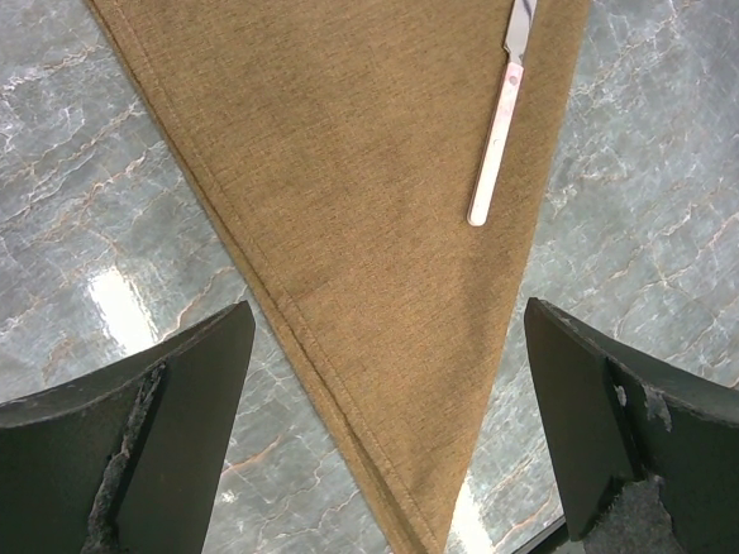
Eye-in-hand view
What's the range from the camera to the napkin at (361, 175)? [inches]
Answer: about 12.3 inches
